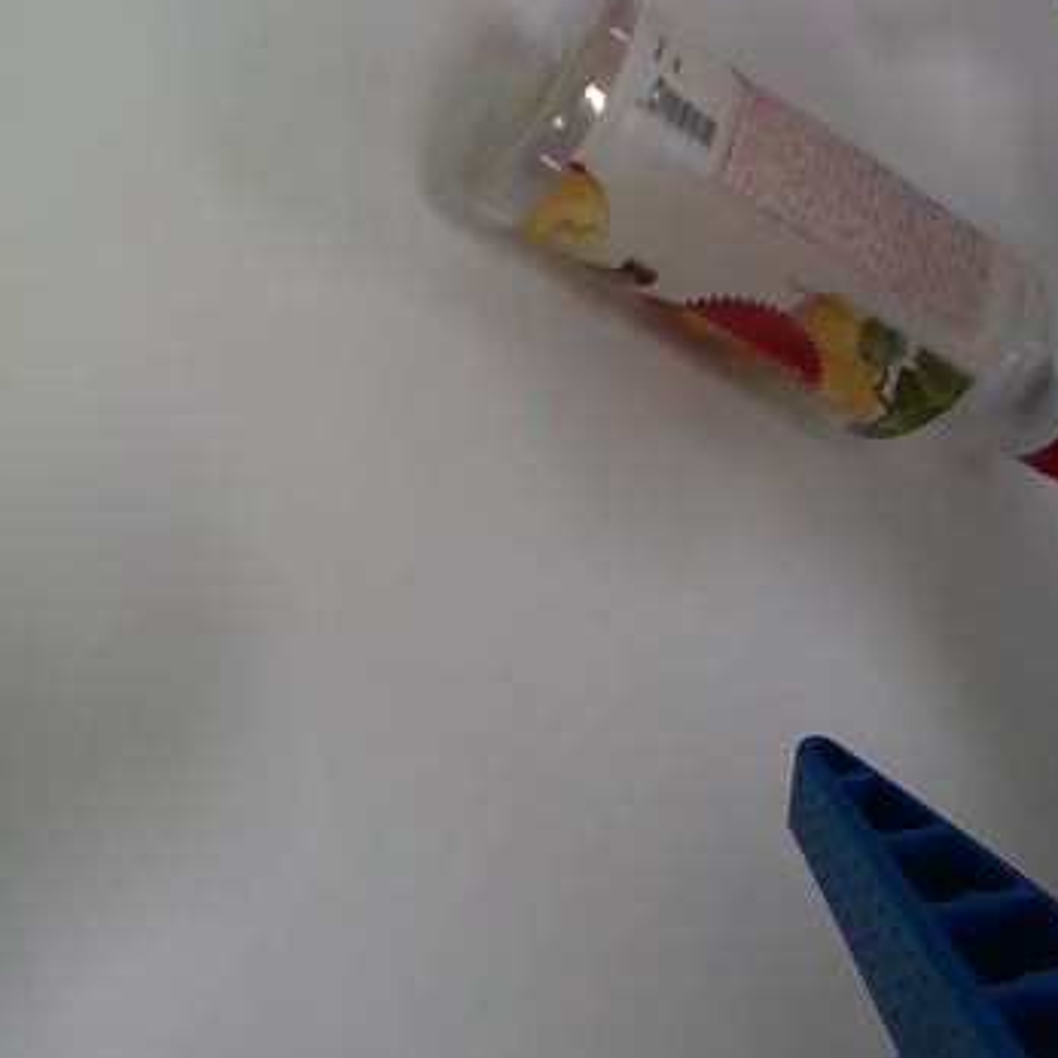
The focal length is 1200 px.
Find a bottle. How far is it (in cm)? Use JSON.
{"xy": [669, 172], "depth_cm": 29.8}
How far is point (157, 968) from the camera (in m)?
0.268
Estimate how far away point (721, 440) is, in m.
0.359
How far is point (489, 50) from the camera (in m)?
0.362
